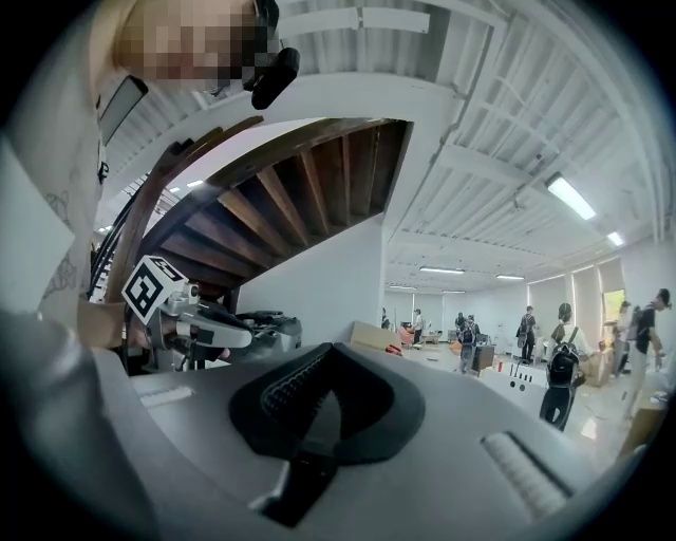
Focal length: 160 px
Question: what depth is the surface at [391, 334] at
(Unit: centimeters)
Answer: Seen from the camera, the surface at [391, 334] lies at a depth of 161.7 cm.

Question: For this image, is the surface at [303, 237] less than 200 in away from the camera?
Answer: Yes

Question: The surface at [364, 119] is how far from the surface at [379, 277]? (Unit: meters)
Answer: The actual distance between the surface at [379, 277] and the surface at [364, 119] is close to 1.499 m.

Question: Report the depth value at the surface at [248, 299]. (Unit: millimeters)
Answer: The z-distance from the camera to the surface at [248, 299] is 1839 mm.

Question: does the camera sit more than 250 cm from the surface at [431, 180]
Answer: No

